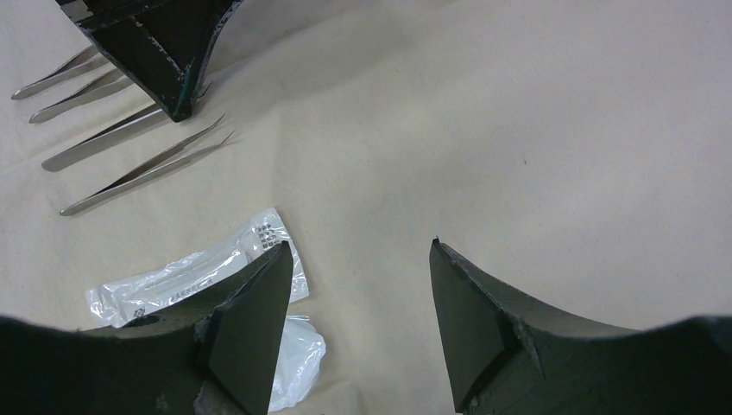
Query: If the gripper moves 7 cm in the direction it points, is it still short of the steel @ x=87, y=60, or not?
Result: Yep.
Query: how far till the fingertips are even with the thin metal instrument @ x=148, y=170
Answer in centimetres. Just the number.
Result: 8.9
Query: How far left/right must the TCP travel to sit in line with the steel @ x=87, y=60? Answer in centimetres.
Result: left 18.7
Query: On which side, left or right, of the fingers is the thin metal instrument @ x=148, y=170?
Result: left
